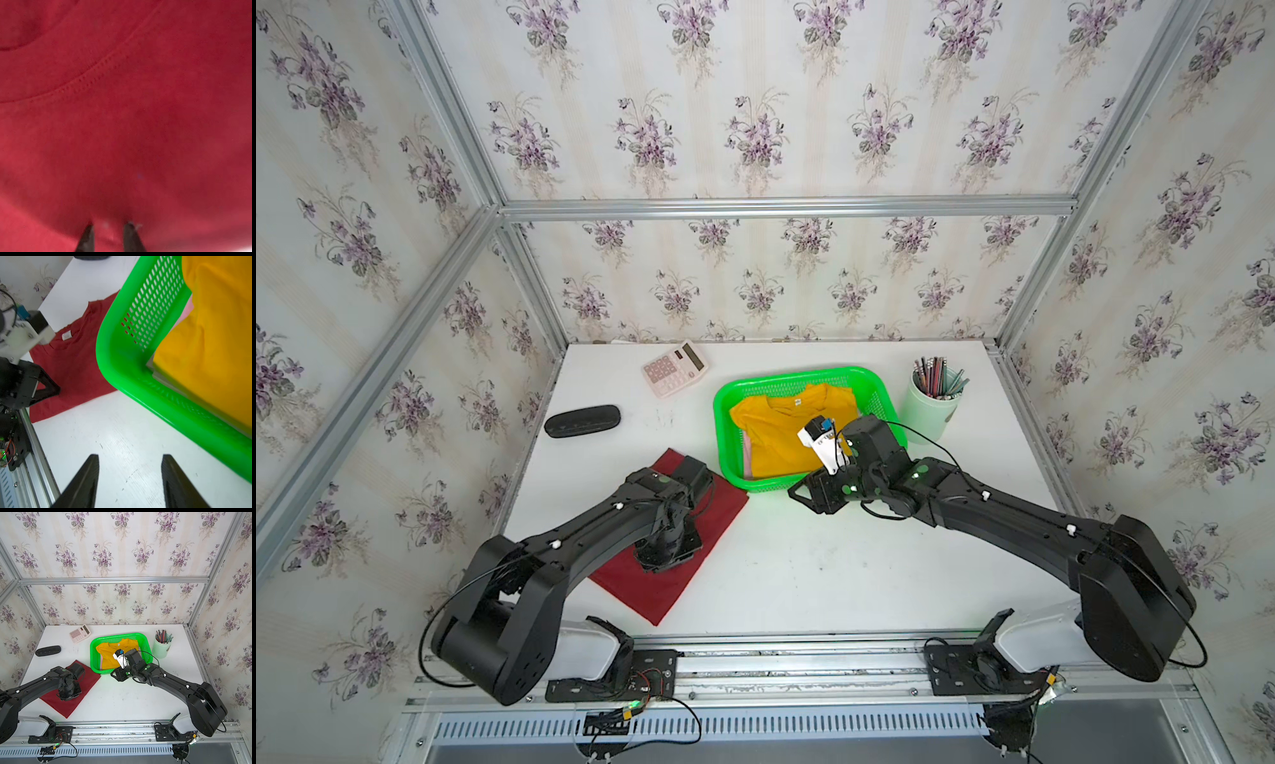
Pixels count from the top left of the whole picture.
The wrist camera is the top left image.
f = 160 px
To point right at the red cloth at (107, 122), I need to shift 2 millimeters to the left and 58 millimeters up.
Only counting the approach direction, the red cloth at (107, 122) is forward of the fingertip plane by 16 millimeters.
